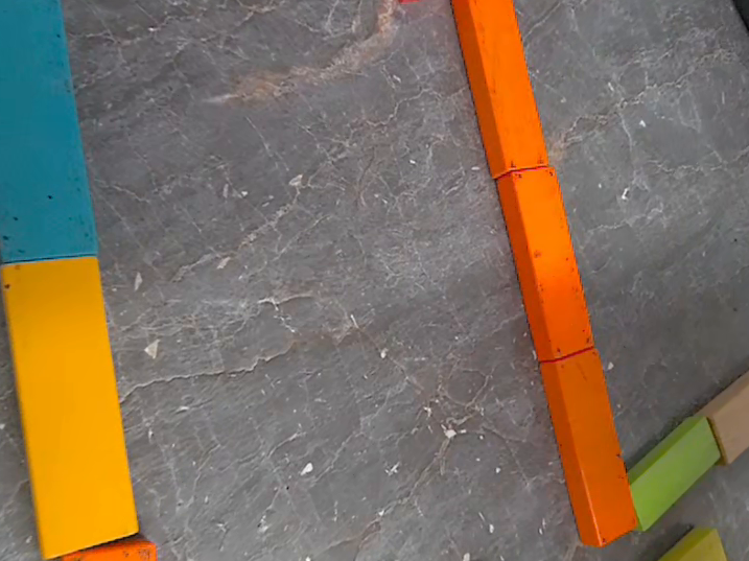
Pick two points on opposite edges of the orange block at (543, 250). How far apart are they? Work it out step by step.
True span: about 8.8 cm
Opposite edges: (525, 171), (567, 355)
Apparent span = sqrt((567 - 525)^2 + (355 - 171)^2) = 189 px
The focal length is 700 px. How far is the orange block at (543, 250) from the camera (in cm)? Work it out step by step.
Depth = focal length * true span / apparent span = 700 * 8.8 / 189 = 32.6 cm
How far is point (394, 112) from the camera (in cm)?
32.7
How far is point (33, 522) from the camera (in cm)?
23.3
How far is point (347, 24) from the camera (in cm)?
32.0
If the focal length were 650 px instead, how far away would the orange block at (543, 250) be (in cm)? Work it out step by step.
Depth = focal length * true span / apparent span = 650 * 8.8 / 189 = 30.3 cm
